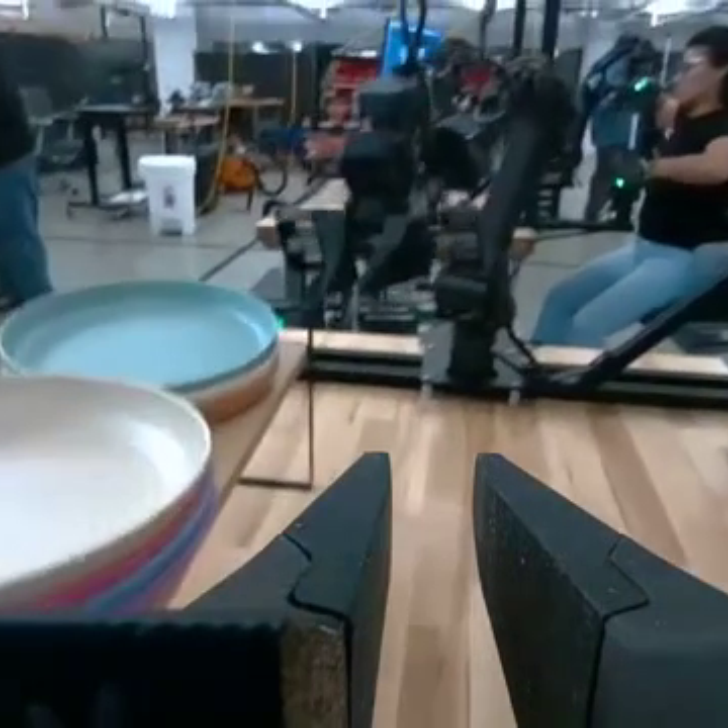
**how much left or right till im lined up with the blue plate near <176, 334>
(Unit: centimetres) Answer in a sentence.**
The lateral move that lines the hand up with the blue plate near <176, 334> is 17.1 centimetres left.

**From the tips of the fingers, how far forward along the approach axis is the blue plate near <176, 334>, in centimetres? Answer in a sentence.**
In the pointing direction, the distance still to close between the jaws and the blue plate near <176, 334> is 39.3 centimetres.

